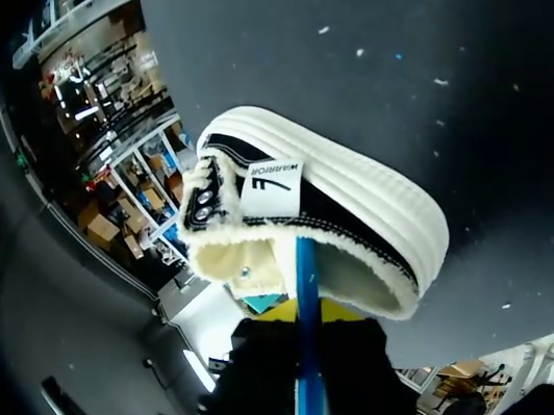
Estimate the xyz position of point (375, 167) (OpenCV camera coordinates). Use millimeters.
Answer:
(52, -22, 108)

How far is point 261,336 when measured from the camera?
6.7 cm

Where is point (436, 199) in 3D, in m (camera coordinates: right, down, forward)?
(0.081, -0.005, 0.089)

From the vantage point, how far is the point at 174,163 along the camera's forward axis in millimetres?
2556

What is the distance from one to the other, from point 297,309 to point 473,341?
18.4cm

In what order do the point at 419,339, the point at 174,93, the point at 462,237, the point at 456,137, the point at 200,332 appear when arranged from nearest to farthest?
the point at 456,137, the point at 462,237, the point at 419,339, the point at 174,93, the point at 200,332

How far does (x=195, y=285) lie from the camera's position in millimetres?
3824

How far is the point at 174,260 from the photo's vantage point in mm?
3465

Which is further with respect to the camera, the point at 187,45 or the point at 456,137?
the point at 187,45

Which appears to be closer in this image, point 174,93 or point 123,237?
point 174,93

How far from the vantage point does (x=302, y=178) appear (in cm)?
11.7

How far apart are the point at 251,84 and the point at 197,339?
4229mm

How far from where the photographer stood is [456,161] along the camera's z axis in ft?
0.23

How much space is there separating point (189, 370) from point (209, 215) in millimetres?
4187

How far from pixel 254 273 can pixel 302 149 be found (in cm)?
10.2

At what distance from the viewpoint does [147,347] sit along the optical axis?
116.54 inches

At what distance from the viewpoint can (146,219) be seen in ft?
8.37

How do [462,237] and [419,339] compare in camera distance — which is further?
[419,339]

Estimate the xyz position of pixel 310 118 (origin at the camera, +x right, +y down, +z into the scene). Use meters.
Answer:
(0.021, -0.059, 0.133)

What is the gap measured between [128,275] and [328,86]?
4227 millimetres

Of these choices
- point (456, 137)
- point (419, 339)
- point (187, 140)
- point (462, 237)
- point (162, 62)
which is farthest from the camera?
point (187, 140)

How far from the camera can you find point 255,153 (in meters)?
0.14

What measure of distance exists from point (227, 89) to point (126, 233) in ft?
10.00
